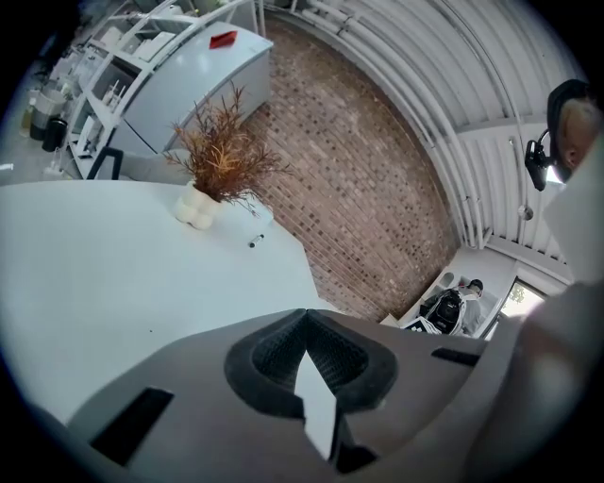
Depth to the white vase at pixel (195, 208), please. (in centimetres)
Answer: ~25.7 centimetres.
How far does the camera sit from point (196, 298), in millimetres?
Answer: ~169 millimetres.
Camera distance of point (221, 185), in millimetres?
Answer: ~258 millimetres.
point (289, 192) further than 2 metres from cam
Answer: No.
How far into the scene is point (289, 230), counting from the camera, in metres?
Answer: ~1.331 metres.
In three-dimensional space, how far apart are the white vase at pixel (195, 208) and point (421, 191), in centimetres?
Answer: ~209.8 centimetres.
